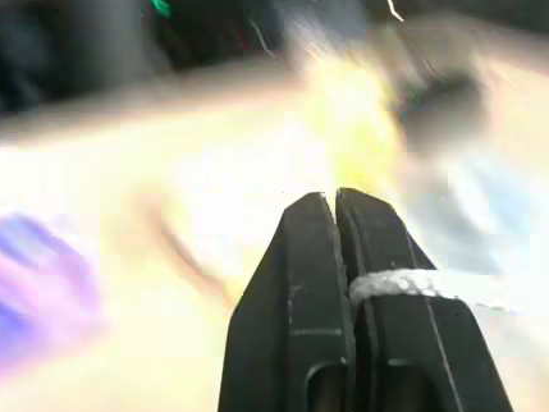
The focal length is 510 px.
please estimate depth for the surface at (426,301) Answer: 0.06 meters
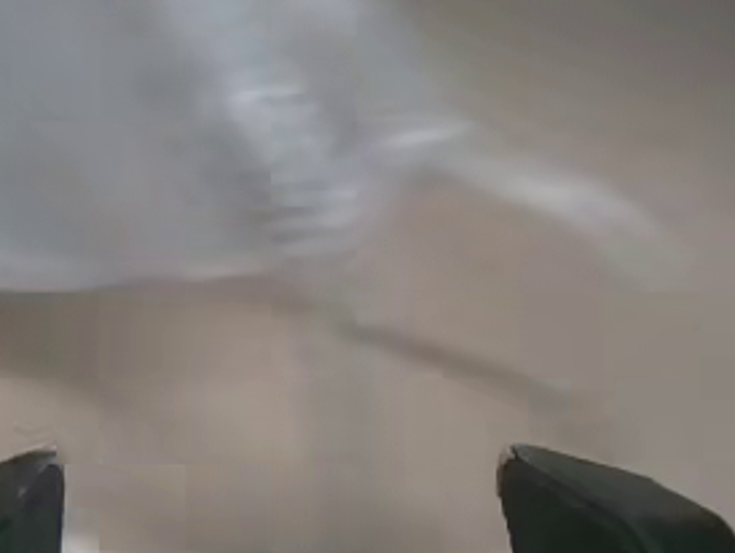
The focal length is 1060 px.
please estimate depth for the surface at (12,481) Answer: 0.09 meters
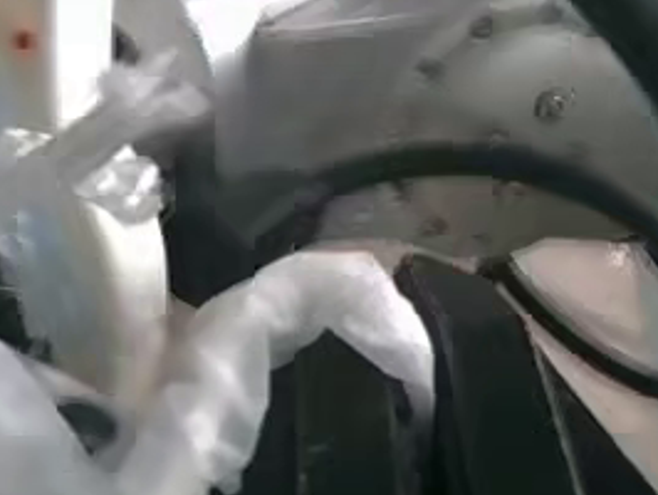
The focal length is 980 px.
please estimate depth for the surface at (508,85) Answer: 0.17 meters
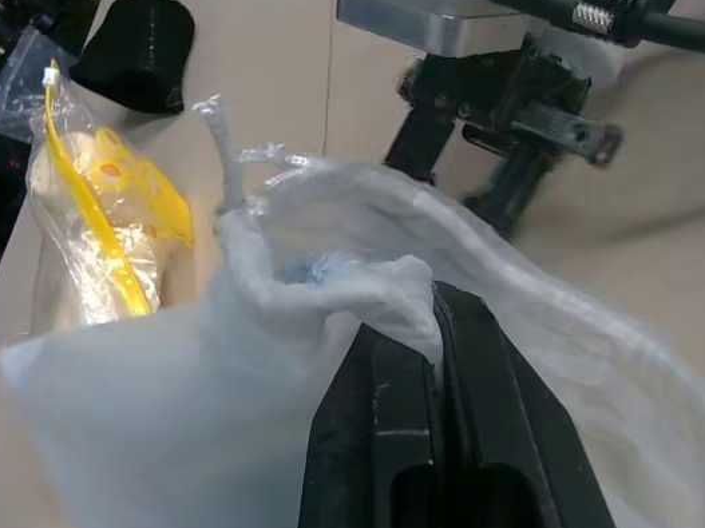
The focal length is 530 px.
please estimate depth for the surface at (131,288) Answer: 0.29 meters
